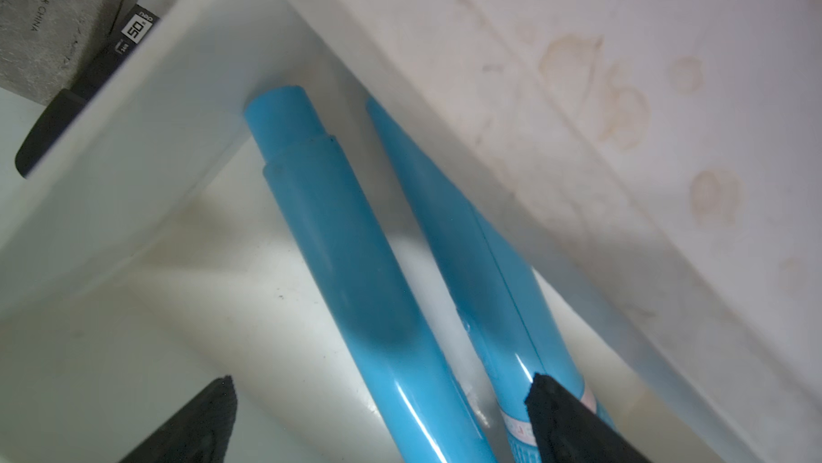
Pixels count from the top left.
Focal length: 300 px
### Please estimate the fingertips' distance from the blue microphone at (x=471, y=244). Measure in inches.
2.1 inches in a straight line.

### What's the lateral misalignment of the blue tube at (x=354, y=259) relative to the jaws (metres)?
0.010 metres left, more or less.

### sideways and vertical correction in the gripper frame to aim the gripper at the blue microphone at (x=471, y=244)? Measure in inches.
You'd move 1.2 inches right and 1.3 inches up.

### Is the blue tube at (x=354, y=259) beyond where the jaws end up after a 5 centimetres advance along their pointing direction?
Nope.

